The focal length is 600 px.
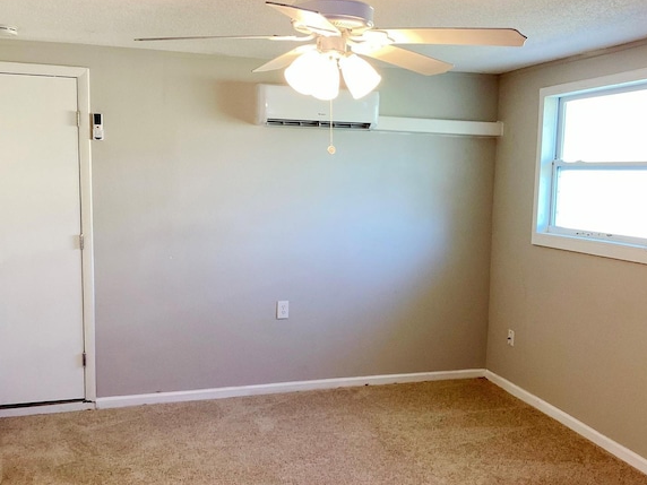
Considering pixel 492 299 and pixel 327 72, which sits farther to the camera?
pixel 492 299

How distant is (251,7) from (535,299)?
2506 mm

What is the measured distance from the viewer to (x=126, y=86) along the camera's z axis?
351 centimetres

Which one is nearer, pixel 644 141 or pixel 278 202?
pixel 644 141

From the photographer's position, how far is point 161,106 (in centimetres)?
358

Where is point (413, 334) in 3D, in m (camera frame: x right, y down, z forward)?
(0.64, 0.65, 4.22)

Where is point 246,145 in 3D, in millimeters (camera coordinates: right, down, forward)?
(-484, -607, 3746)

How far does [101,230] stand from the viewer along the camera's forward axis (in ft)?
11.7

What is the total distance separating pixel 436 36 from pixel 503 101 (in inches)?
95.7

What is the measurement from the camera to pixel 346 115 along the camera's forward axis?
3.74 metres

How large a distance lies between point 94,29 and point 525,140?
8.67ft

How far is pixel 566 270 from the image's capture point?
355 centimetres

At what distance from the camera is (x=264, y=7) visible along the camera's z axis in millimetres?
2523

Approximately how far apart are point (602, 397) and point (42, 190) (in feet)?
11.0

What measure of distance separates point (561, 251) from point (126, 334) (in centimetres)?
270

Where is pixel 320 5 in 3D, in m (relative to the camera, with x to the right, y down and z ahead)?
(-0.01, -0.68, 1.73)

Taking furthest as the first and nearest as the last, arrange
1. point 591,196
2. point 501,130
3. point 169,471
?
point 501,130 > point 591,196 > point 169,471

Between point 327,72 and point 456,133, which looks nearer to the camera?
point 327,72

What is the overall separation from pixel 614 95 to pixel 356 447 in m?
2.40

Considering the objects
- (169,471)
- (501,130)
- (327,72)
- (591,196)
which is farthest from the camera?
(501,130)

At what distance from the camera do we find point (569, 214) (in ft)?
12.0

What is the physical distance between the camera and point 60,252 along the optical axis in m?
3.53

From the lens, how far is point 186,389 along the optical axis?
12.5 feet
